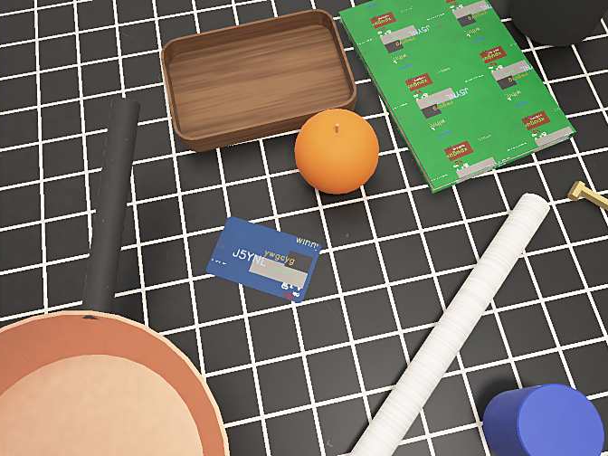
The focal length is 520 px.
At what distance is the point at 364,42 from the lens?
50.5 cm

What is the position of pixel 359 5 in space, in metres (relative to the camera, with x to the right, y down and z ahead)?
(0.056, -0.221, 0.521)

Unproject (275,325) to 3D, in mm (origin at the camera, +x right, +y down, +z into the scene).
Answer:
(-23, 79, 427)

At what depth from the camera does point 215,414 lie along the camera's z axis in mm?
363

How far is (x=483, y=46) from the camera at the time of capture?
0.498 m

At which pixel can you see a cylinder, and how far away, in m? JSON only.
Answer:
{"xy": [543, 422], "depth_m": 0.318}

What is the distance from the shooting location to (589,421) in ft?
1.041

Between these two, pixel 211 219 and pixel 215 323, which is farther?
pixel 211 219

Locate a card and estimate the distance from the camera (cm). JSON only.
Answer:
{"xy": [264, 259], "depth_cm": 44.6}

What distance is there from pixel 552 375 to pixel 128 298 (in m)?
0.345

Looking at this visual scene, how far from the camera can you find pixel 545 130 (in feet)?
1.520

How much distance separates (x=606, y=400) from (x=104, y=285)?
391 mm

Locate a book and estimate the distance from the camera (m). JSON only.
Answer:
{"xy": [454, 85], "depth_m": 0.484}

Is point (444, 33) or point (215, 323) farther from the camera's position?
point (444, 33)

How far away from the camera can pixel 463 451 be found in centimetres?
38.7

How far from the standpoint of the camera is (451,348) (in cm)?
39.0

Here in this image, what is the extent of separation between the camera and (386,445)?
36.9 cm

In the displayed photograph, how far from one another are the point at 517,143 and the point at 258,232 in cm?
24.3

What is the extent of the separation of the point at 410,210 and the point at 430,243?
0.034 m

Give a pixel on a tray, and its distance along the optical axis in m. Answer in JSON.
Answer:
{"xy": [255, 79], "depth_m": 0.506}

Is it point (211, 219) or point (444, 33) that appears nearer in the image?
point (211, 219)
